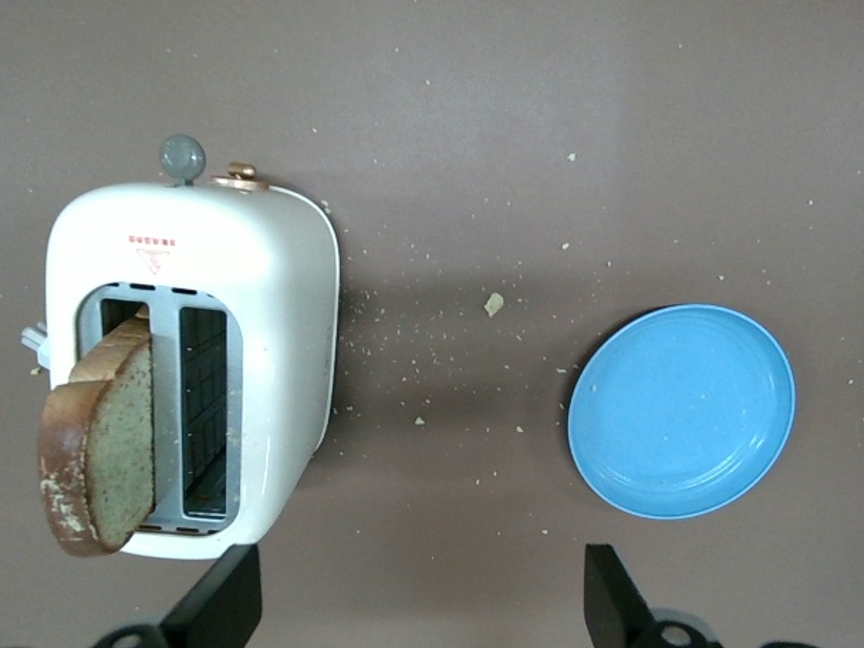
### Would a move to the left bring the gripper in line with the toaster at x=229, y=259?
yes

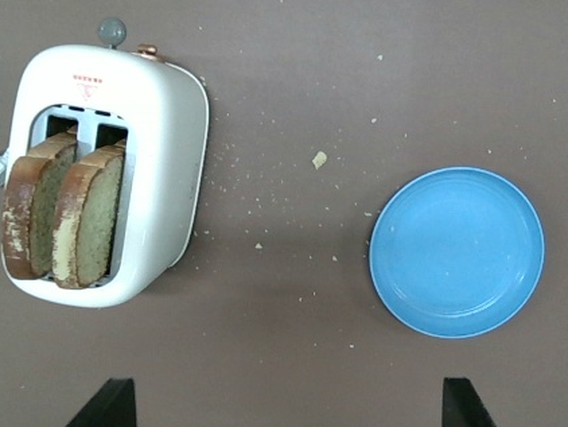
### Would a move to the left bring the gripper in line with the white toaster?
yes

